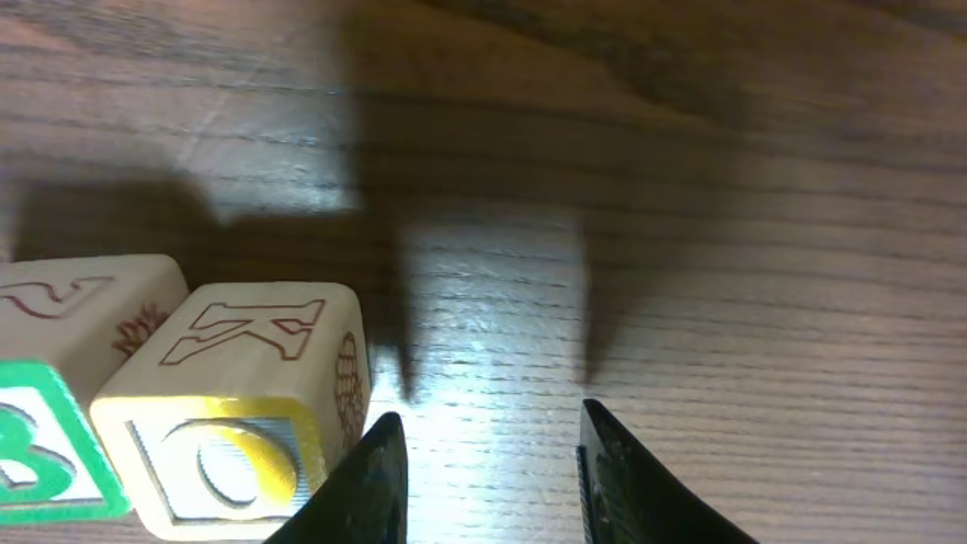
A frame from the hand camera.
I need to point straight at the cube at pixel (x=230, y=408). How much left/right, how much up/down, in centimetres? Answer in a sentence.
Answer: In the wrist camera view, aligning the jaws with the cube at pixel (x=230, y=408) takes a move of 3.3 cm left and 2.7 cm up.
